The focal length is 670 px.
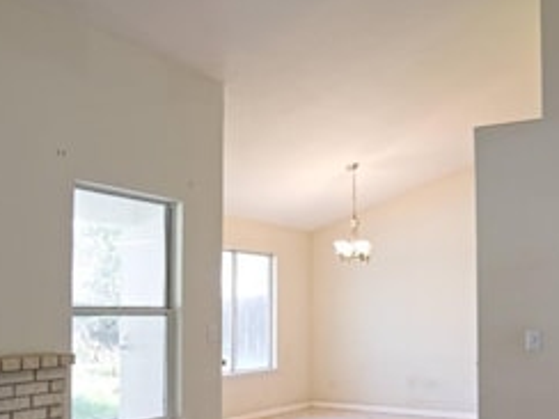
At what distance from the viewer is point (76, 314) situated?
4.00 metres

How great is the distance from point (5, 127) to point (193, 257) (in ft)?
5.04

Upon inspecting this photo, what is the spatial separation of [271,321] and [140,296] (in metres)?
4.57

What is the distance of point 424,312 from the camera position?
28.2 feet

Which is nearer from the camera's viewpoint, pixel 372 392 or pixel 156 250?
pixel 156 250

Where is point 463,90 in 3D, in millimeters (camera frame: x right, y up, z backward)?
(1688, 1058, -6119)

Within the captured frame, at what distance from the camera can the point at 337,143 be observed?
6688 millimetres

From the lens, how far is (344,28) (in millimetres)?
4649

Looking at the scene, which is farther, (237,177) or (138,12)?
(237,177)

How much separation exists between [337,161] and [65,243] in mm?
3890

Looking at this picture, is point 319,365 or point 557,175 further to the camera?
point 319,365

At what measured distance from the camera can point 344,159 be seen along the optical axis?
7.20 m

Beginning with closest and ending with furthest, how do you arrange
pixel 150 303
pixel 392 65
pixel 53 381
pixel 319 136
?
pixel 53 381 → pixel 150 303 → pixel 392 65 → pixel 319 136

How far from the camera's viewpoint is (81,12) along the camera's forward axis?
399 cm

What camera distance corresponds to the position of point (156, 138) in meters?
4.49

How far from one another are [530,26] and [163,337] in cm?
359

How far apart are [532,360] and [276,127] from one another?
3.00 metres

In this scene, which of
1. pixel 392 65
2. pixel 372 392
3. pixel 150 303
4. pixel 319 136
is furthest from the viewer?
pixel 372 392

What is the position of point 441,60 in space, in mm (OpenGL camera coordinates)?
(1313, 1175, -5465)

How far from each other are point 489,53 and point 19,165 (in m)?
3.73

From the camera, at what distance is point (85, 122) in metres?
4.03

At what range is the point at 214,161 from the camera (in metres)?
4.92

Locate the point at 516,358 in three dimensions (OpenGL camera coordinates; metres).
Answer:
(1.55, -0.97, -4.18)
